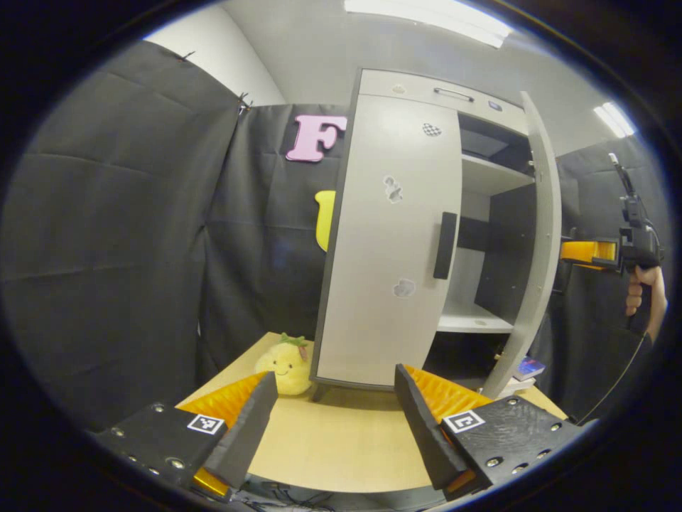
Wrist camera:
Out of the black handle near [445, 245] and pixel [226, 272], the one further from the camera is pixel [226, 272].
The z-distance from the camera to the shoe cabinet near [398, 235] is 49 centimetres.
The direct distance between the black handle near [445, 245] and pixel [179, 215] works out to 108 centimetres.
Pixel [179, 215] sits 86 centimetres from the camera.
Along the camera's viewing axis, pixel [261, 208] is 112 centimetres out.
